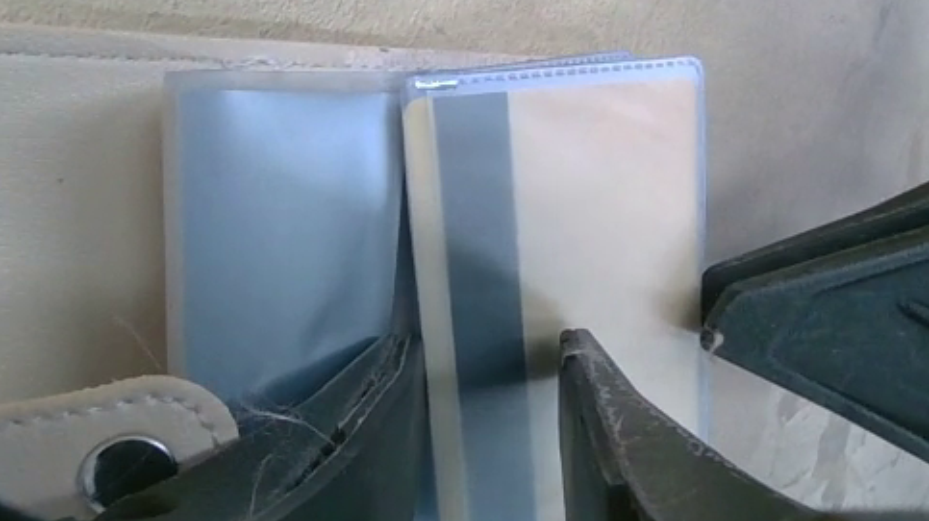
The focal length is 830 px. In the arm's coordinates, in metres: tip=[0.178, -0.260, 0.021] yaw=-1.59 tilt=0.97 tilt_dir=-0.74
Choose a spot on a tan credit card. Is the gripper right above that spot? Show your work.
Tan credit card: at (568, 223)
Going straight down, the gripper lands at: (486, 351)
Gap right in the image ≈ 0.015 m
Gap up in the image ≈ 0.022 m
Image right, in the arm's axes = (cos(yaw), sin(yaw)) = (cos(-1.59), sin(-1.59)) = (-0.019, -1.000)
Image up, in the arm's axes = (-sin(yaw), cos(yaw)) = (1.000, -0.019)
Move = gap right × image right + gap up × image up = 0.015 × (-0.019, -1.000) + 0.022 × (1.000, -0.019) = (0.022, -0.015) m
Target = tip + move = (0.178, -0.260) + (0.022, -0.015) = (0.200, -0.275) m
Length of the move = √(0.022² + (-0.015)²) = 0.027 m
Lined up (within 0.02 m)? 0.027 ≥ 0.02, so no
